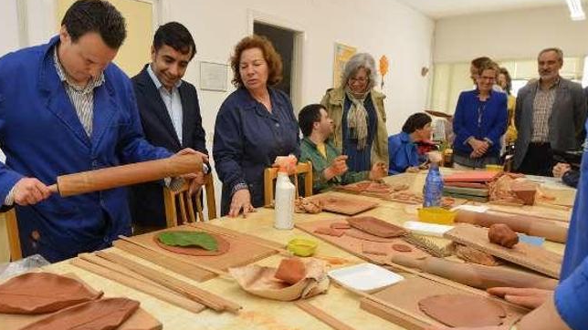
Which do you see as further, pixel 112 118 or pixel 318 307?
pixel 112 118

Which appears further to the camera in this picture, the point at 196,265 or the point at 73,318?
the point at 196,265

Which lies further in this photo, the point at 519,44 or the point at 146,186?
the point at 519,44

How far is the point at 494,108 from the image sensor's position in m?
4.56

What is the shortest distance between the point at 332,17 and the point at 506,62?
4.24 meters

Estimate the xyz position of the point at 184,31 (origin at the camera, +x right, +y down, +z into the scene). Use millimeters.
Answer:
(-554, -676, 2249)

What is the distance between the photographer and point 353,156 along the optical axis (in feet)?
10.9

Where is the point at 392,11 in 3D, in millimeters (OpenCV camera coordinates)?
(1681, -2631, 7656)

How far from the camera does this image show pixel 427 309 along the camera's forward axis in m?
1.10

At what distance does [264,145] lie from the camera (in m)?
2.43

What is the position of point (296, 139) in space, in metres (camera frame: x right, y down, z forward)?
(0.01, -0.15, 2.63)

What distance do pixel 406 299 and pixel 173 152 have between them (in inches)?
62.3

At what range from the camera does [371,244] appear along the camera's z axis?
162 centimetres

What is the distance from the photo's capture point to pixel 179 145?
2.43 meters

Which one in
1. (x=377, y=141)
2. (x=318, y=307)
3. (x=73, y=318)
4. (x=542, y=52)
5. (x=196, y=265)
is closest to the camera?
(x=73, y=318)

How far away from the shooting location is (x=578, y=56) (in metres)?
7.67

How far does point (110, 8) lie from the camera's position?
165 cm

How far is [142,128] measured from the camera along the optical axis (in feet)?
7.48

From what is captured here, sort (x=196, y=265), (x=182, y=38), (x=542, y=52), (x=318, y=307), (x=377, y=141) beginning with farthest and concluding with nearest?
1. (x=542, y=52)
2. (x=377, y=141)
3. (x=182, y=38)
4. (x=196, y=265)
5. (x=318, y=307)

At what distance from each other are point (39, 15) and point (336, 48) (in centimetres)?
395

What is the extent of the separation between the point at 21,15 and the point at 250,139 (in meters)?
1.89

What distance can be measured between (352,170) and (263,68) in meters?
1.21

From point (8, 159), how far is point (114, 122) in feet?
1.38
